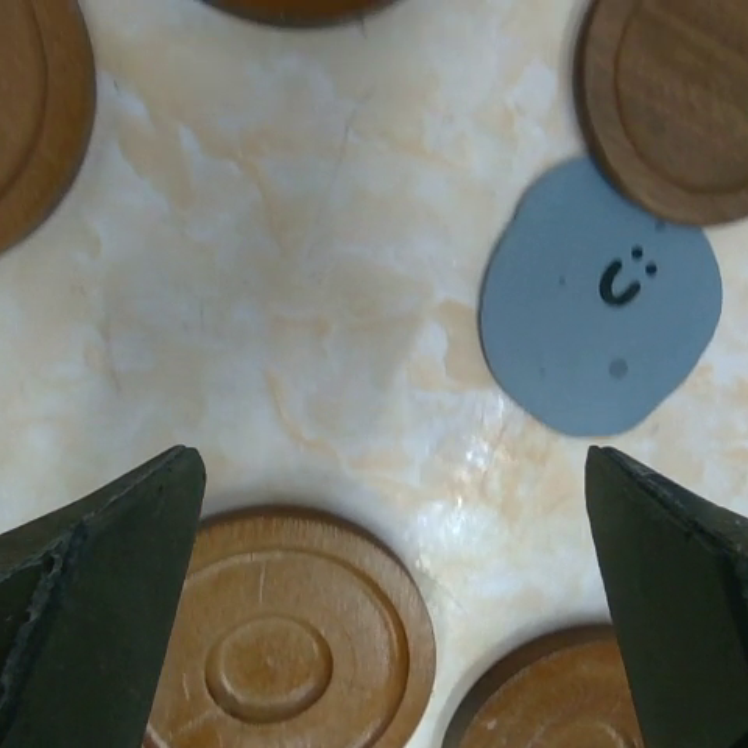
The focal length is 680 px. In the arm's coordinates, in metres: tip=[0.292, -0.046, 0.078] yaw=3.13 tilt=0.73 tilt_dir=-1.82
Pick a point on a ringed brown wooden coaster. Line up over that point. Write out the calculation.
Ringed brown wooden coaster: pixel (299, 661)
Spot straight below the gripper: (350, 402)
Gap right in the picture ≈ -0.018 m
Gap up in the picture ≈ -0.085 m
Picture right, in the arm's axes = (cos(yaw), sin(yaw)) = (cos(3.13), sin(3.13)) = (-1.000, 0.012)
Picture up, in the arm's axes = (-sin(yaw), cos(yaw)) = (-0.012, -1.000)
Move = gap right · picture right + gap up · picture up = -0.018 · (-1.000, 0.012) + (-0.085) · (-0.012, -1.000) = (0.019, 0.085) m
Target = tip + move = (0.292, -0.046) + (0.019, 0.085) = (0.311, 0.039) m
Length of the move = √(0.019² + 0.085²) = 0.087 m
Lined up before the move (within 0.02 m)? 0.087 ≥ 0.02, so no
